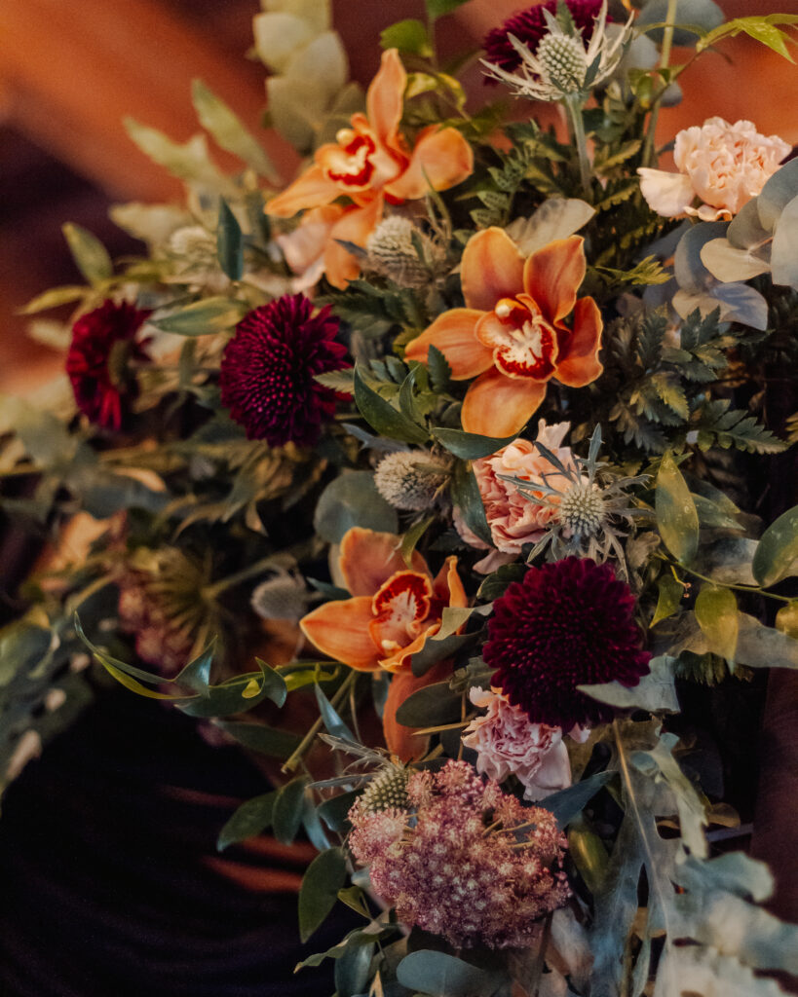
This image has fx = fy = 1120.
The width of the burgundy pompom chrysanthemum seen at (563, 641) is 0.06 m.
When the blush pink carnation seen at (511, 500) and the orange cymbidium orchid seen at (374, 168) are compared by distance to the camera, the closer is the blush pink carnation.
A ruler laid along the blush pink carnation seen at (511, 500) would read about 0.07 m.
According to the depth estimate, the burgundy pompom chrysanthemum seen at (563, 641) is 0.40 m from the camera.
